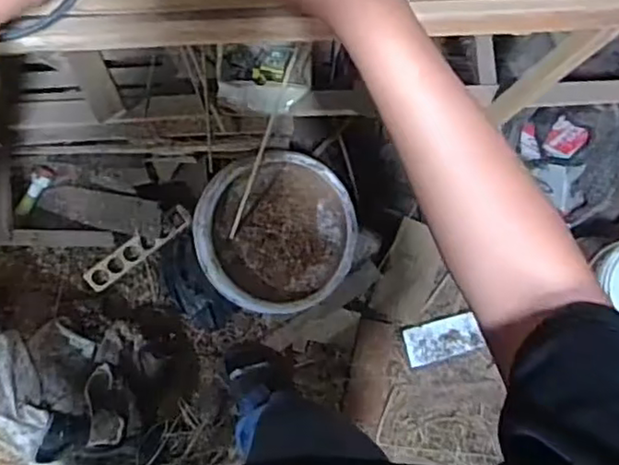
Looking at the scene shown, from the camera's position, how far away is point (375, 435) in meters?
1.515

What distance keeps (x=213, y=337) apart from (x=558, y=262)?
3.793ft

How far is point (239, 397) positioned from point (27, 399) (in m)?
0.445

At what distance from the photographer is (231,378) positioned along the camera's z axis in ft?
4.830

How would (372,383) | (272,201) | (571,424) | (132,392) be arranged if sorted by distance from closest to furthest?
(571,424), (272,201), (132,392), (372,383)

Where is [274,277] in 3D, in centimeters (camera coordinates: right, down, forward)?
(-6.5, 8.4, 120.7)

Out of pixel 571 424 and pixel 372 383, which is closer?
pixel 571 424

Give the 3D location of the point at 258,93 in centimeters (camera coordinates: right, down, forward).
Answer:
(-8.8, -23.7, 109.9)

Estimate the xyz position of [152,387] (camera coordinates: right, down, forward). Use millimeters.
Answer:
(-346, 340, 1413)

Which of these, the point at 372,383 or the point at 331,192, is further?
the point at 372,383

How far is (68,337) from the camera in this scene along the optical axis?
1423mm

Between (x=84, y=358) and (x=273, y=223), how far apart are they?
21.87 inches

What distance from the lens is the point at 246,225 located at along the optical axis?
47.15 inches

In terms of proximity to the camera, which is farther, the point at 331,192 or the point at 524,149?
the point at 524,149

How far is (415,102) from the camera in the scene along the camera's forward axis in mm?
444

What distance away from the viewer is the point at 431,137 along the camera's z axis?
0.444 meters

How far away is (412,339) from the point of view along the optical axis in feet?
5.074

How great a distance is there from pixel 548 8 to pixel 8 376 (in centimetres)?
119.8

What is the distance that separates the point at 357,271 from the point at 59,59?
2.631 feet

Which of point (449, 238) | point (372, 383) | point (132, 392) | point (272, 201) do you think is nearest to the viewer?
point (449, 238)

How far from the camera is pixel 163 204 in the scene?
1.488 m

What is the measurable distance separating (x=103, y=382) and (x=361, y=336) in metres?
0.596

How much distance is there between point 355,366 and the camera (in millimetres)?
1534
